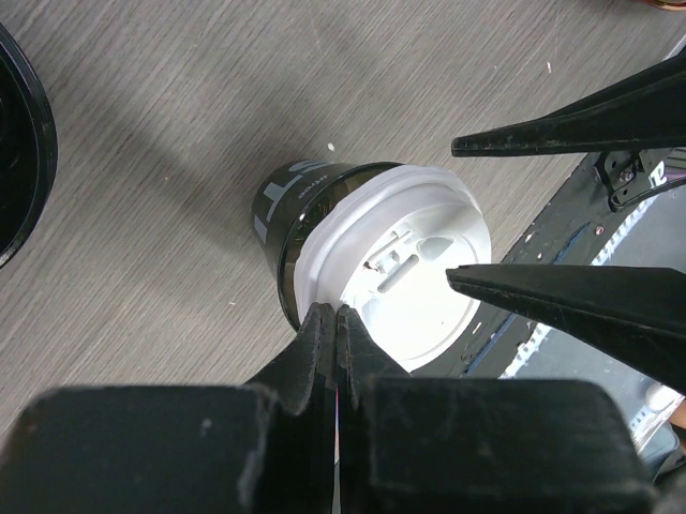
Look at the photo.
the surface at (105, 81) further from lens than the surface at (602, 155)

no

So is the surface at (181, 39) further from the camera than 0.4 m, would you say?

no

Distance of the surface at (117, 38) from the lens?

0.190 m

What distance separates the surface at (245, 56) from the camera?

0.217 m

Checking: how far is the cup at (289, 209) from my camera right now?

0.180 m

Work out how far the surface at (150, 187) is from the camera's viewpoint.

0.219 m

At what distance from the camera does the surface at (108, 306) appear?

0.230 m

